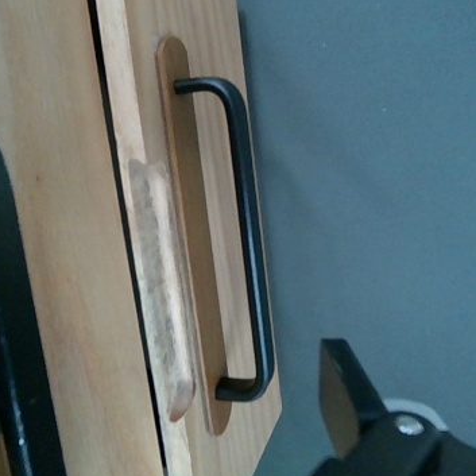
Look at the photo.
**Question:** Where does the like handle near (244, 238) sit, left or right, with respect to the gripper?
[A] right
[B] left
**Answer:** A

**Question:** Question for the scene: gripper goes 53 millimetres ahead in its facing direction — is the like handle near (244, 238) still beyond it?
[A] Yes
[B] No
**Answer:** A

